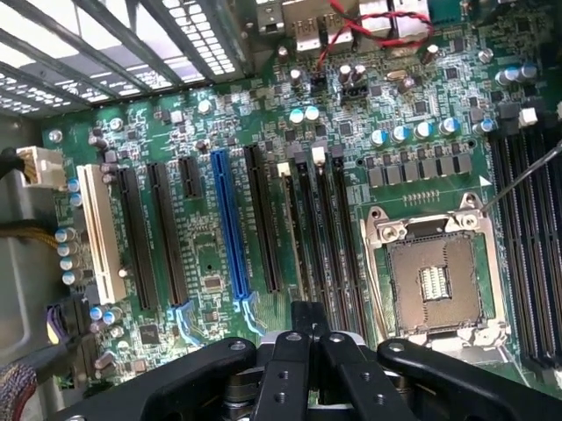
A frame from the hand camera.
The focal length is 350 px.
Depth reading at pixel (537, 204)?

about 20.0 centimeters

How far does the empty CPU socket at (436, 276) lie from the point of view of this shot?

about 20.8 centimeters

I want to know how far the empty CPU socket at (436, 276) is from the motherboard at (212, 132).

about 16.4 centimeters

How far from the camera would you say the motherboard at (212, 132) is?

about 21.6 centimeters

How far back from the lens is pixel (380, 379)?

about 8.4 centimeters

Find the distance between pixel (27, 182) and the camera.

about 19.9 centimeters

